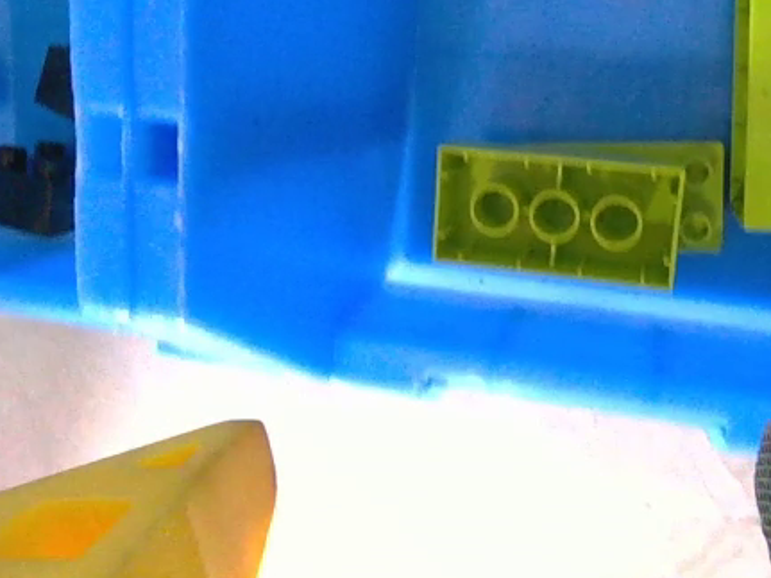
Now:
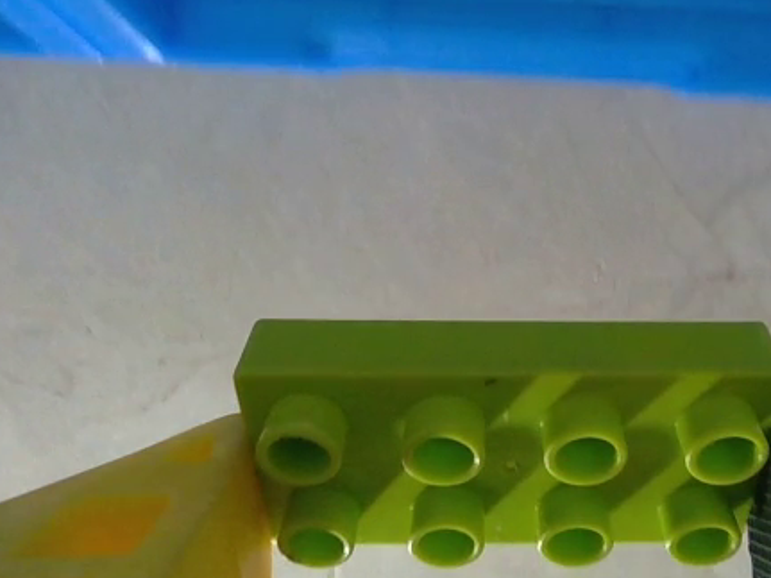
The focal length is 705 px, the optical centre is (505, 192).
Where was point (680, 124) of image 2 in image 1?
hidden
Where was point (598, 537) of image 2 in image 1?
out of view
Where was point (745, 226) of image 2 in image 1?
out of view
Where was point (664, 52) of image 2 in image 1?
[697, 418]
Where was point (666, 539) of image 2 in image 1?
out of view
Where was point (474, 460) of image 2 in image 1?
out of view
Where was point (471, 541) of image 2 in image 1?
out of view
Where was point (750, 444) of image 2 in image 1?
on the gripper
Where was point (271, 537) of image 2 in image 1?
on the gripper
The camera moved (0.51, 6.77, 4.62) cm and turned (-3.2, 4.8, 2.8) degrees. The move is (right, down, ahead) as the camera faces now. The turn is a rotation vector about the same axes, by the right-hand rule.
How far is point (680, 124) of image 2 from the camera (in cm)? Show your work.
Same point in image 1: hidden, so can't triangulate
Estimated depth ~ 18.5 cm
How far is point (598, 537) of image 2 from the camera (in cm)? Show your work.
Same point in image 1: out of view, so can't triangulate
Estimated depth ~ 9.2 cm
